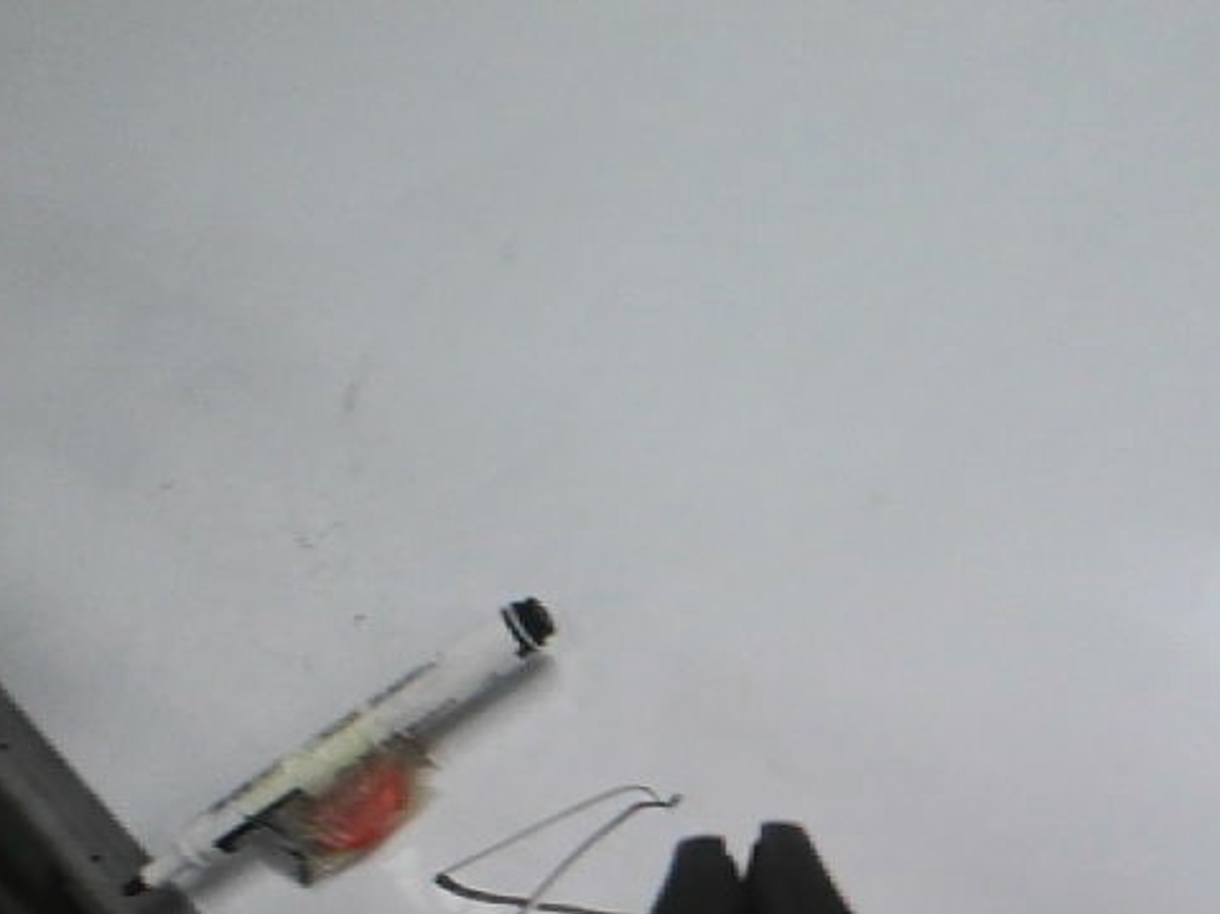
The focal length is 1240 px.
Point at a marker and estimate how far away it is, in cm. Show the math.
Location: (421, 701)
Opposite edges: (134, 895), (548, 615)
Apparent size = sqrt((548 - 134)**2 + (895 - 615)**2) = 500 px
True size ~ 14.2 cm
Distance from the camera = focal length * true size / apparent size = 1240 * 14.2 / 500 = 35.2 cm
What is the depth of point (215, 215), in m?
0.496
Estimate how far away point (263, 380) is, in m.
0.449
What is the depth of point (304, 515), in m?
0.416
